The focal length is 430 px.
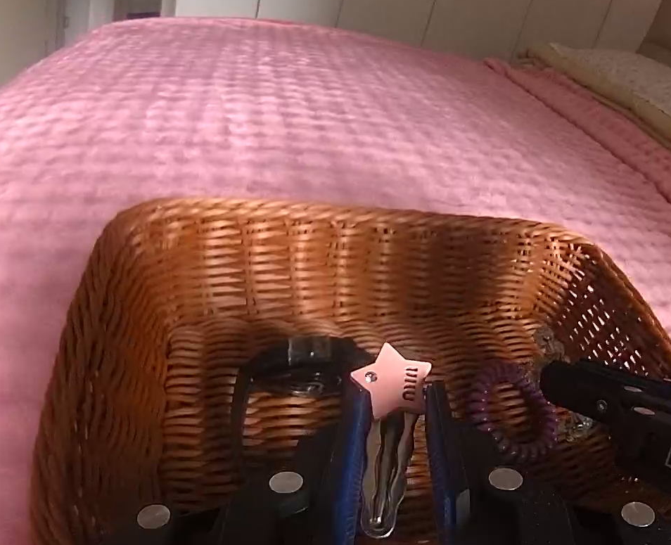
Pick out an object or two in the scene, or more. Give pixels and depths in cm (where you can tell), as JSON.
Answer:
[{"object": "pink bedspread", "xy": [257, 107], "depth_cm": 47.7}, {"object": "hair clip", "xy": [388, 459], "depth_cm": 11.4}, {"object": "wicker basket", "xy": [131, 276], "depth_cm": 18.3}, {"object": "purple spiral hair tie", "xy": [510, 410]}, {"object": "black band", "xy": [293, 368]}, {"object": "pink star", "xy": [394, 381], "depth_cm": 12.1}]

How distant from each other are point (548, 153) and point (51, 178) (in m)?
0.626

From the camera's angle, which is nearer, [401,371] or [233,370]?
[401,371]

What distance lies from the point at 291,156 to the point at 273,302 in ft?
0.655

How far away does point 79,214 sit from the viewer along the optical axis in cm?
27.6

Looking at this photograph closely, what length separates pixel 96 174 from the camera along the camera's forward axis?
12.50 inches

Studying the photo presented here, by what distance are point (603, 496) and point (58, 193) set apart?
0.412 meters

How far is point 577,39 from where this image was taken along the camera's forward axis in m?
1.789

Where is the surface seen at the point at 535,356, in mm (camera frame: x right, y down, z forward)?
(118, 50, 235)

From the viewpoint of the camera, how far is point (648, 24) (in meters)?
1.435

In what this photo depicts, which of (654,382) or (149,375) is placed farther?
(149,375)

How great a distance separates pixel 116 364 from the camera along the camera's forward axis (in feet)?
0.499

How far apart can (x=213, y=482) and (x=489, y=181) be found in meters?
0.394

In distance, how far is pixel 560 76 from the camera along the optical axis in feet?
3.543

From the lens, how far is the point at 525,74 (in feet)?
3.459

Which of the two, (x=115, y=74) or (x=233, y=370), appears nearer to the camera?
(x=233, y=370)

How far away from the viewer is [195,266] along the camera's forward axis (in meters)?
0.216

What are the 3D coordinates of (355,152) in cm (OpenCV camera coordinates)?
(1.8, -12.0, 42.1)
